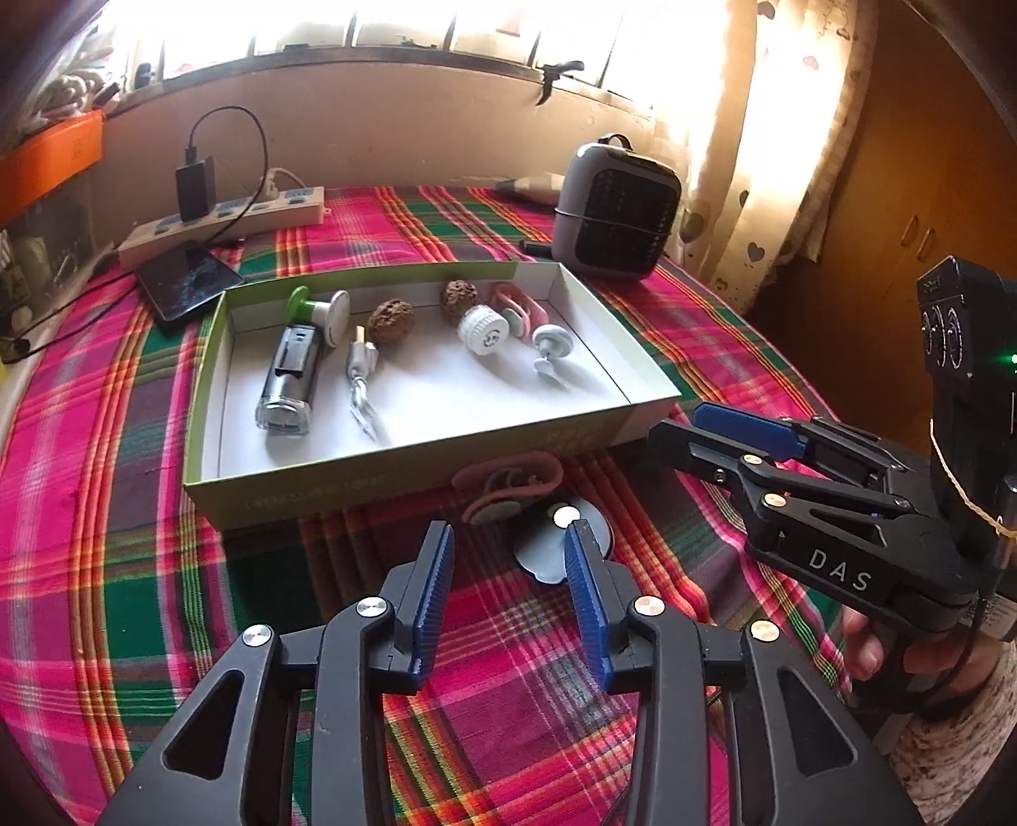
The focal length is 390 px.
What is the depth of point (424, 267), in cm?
23.8
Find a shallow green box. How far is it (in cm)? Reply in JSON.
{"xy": [407, 473], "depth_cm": 15.4}
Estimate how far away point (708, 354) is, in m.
0.320
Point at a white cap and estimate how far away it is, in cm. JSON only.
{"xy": [483, 327], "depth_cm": 22.0}
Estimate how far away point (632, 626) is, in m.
0.073
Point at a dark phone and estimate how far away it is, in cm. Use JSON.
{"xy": [187, 279], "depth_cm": 22.5}
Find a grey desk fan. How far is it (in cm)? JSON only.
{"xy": [613, 209], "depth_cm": 30.2}
